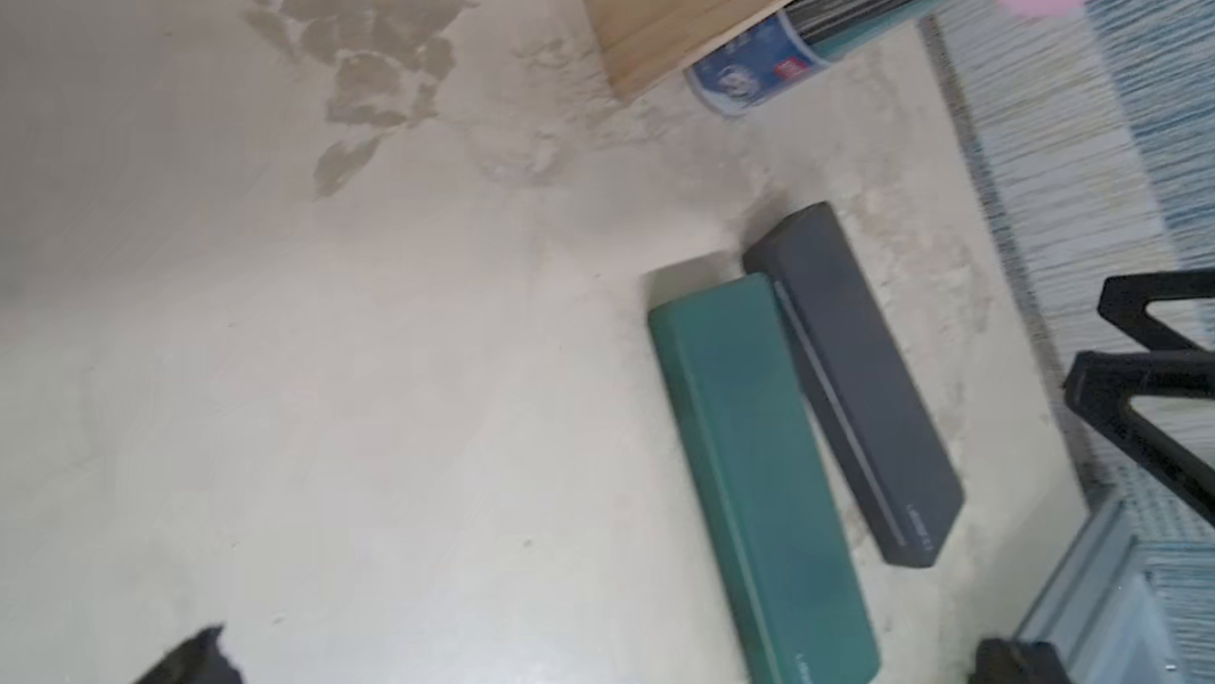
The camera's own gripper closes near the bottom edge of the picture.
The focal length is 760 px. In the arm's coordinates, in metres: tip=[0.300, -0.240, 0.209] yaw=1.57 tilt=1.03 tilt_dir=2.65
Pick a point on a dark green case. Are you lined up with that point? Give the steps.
Dark green case: pixel (718, 332)
Where the gripper would land if lowered straight down: (231, 620)
Error right in the picture ≈ 0.199 m
Error up in the picture ≈ 0.116 m
Picture right, in the arm's axes = (cos(yaw), sin(yaw)) = (cos(1.57), sin(1.57)) = (0.001, 1.000)
Picture up, in the arm's axes = (-sin(yaw), cos(yaw)) = (-1.000, 0.001)
Move = error right * picture right + error up * picture up = 0.199 * (0.001, 1.000) + 0.116 * (-1.000, 0.001) = (-0.116, 0.199) m
New position = tip + move = (0.300, -0.240) + (-0.116, 0.199) = (0.184, -0.041) m
Distance to move = sqrt((-0.116)^2 + 0.199^2) = 0.230 m
Lined up (within 0.02 m)? 0.230 >= 0.02, so no
